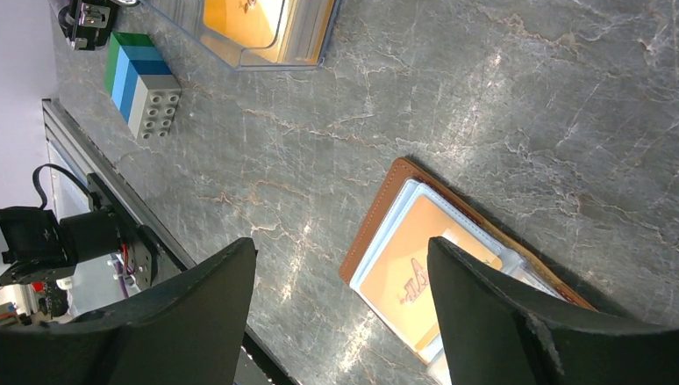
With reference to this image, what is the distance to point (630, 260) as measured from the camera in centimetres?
15.4

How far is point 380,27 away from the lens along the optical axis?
207 millimetres

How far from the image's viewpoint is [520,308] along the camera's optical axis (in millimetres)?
78

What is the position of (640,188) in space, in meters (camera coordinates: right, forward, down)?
(0.119, 0.147, -0.002)

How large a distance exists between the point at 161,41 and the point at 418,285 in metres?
0.323

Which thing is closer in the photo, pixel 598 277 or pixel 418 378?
pixel 598 277

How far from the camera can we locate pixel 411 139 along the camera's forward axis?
0.686 feet

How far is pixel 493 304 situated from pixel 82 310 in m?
1.003

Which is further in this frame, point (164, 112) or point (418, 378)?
point (164, 112)

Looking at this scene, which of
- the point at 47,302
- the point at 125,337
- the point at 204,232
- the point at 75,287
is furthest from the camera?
the point at 47,302

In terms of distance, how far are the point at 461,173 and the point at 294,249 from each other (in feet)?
0.502

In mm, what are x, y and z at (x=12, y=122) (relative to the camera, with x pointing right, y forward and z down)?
(-558, 653, -119)

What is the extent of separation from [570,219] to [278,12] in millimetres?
177

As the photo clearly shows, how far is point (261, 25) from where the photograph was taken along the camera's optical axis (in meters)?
0.214

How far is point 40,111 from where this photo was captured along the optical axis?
670mm

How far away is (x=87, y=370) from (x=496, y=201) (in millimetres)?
176

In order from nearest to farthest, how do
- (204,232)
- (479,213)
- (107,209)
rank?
(479,213), (204,232), (107,209)

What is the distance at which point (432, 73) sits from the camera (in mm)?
193

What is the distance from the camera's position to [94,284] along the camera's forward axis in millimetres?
720

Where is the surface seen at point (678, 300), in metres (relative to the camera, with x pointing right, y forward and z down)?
(0.135, 0.146, 0.043)

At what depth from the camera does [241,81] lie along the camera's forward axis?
0.294 metres

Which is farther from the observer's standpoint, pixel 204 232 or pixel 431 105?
pixel 204 232
